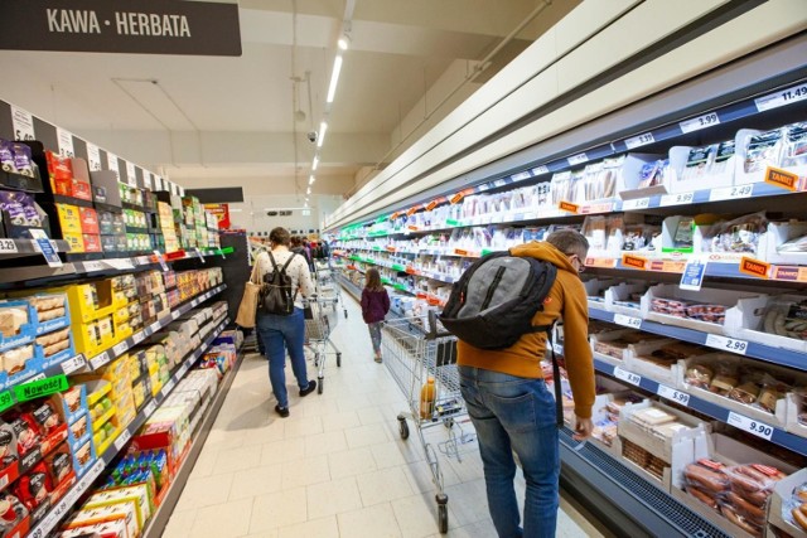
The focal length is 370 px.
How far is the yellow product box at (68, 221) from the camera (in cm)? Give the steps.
Edges: (64, 203), (64, 234)
Real size ≈ 14.3 cm
Apparent size = 234 - 203 = 31 px
Distance = focal length * real size / apparent size = 370 * 14.3 / 31 = 170.7 cm
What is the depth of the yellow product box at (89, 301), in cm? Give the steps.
Edges: (68, 305), (112, 298)
Real size ≈ 22.0 cm
Apparent size = sqrt((112 - 68)^2 + (305 - 298)^2) = 45 px
Distance = focal length * real size / apparent size = 370 * 22.0 / 45 = 180.9 cm
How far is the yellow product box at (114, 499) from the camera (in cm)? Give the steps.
Edges: (85, 506), (151, 506)
Real size ≈ 35.1 cm
Apparent size = 151 - 85 = 66 px
Distance = focal length * real size / apparent size = 370 * 35.1 / 66 = 196.8 cm
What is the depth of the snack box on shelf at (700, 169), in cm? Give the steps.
Edges: (669, 170), (734, 162)
Real size ≈ 30.3 cm
Apparent size = sqrt((734 - 669)^2 + (170 - 162)^2) = 65 px
Distance = focal length * real size / apparent size = 370 * 30.3 / 65 = 172.5 cm
